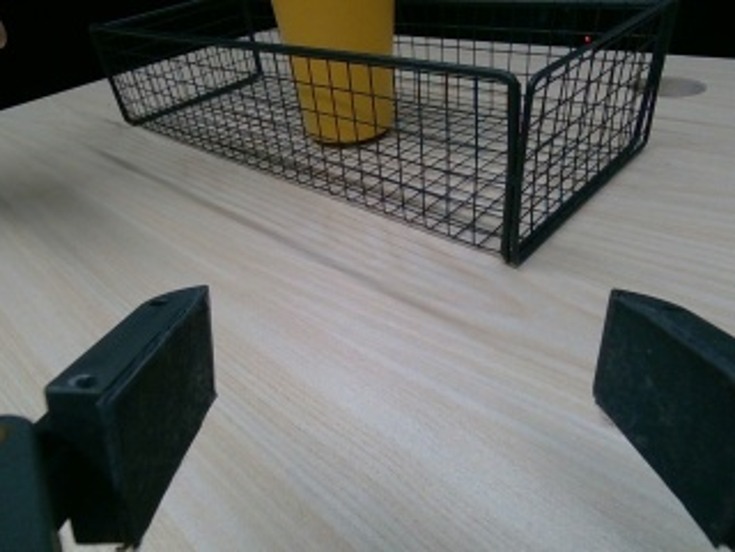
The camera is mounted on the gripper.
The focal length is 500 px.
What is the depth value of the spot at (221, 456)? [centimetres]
15.4 centimetres.

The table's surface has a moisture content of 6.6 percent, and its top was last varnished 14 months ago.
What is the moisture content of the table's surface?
6.6 percent

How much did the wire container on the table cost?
Can't tell from the photo

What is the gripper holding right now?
Nothing; it's open and empty

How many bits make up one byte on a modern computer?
Eight

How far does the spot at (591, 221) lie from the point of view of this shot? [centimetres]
23.5 centimetres.

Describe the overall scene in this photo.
A dark wire mesh basket sits on a pale wood-grain table, with a yellow cup-like object inside it. Two dark gripper fingers reach in from the lower left and lower right. The background beyond the table is mostly black.

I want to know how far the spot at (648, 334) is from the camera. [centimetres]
7.7 centimetres.

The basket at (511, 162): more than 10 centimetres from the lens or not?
Yes.

